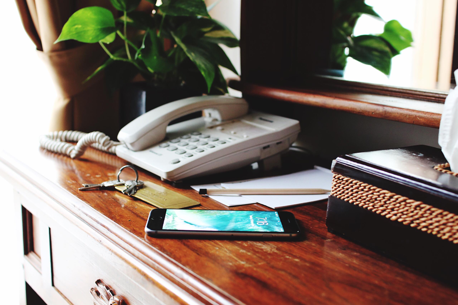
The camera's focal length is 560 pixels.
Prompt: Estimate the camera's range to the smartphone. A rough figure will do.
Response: The range from the camera to the smartphone is 20 inches.

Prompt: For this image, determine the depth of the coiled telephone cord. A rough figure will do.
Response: The depth of the coiled telephone cord is 28 inches.

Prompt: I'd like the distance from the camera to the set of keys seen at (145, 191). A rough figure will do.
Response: The distance between the lens and the set of keys seen at (145, 191) is 23 inches.

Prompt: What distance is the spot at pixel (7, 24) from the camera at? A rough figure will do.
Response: From the lens, the spot at pixel (7, 24) is about 32 inches away.

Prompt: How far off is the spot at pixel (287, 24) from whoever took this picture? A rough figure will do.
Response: Measured from the camera, the spot at pixel (287, 24) is 31 inches away.

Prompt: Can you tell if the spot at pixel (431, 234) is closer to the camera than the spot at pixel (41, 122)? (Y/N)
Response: Y

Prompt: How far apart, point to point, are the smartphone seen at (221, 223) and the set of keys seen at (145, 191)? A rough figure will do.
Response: As the crow flies, the smartphone seen at (221, 223) to the set of keys seen at (145, 191) is 5 inches.

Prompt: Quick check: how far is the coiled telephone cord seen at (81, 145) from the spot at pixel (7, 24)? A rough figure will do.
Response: The coiled telephone cord seen at (81, 145) and the spot at pixel (7, 24) sit about 10 inches from each other.

